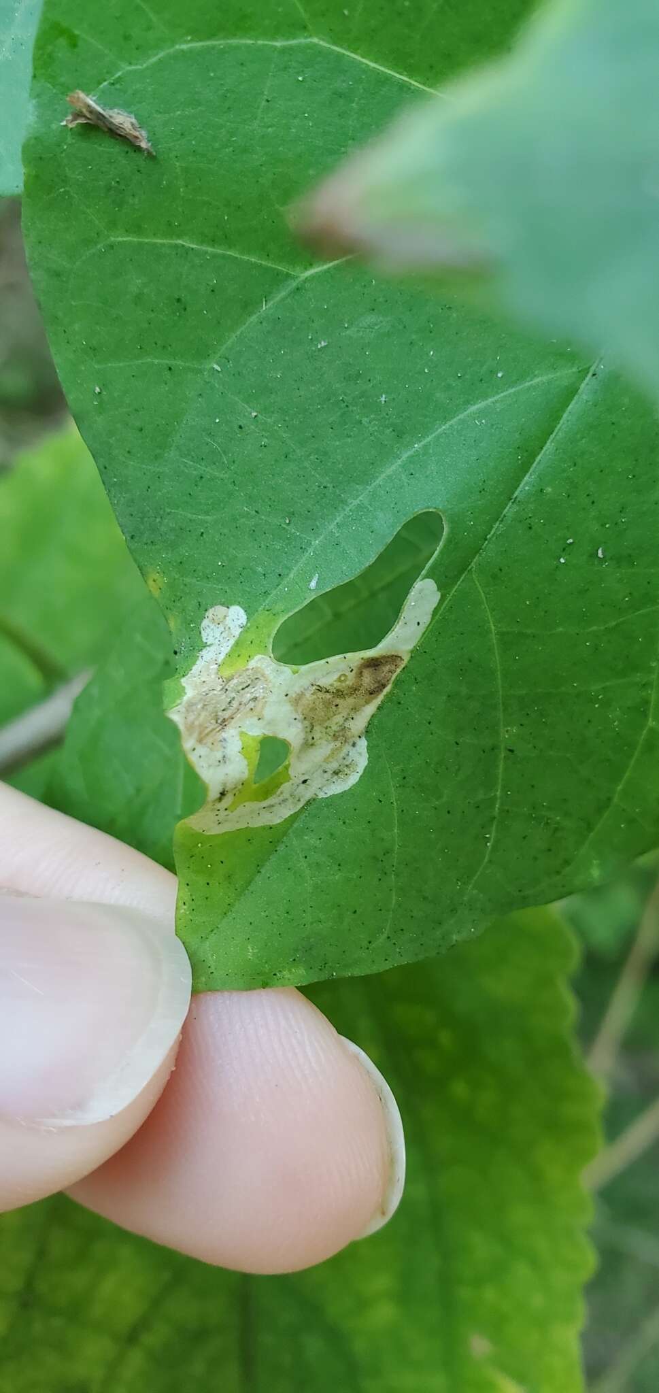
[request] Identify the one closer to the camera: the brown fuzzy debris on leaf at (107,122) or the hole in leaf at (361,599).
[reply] brown fuzzy debris on leaf
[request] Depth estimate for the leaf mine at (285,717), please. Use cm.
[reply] 8.3
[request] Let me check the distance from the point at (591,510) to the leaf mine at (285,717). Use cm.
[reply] 2.3
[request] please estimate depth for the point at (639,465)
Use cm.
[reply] 7.8
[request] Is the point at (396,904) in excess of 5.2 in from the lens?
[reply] no
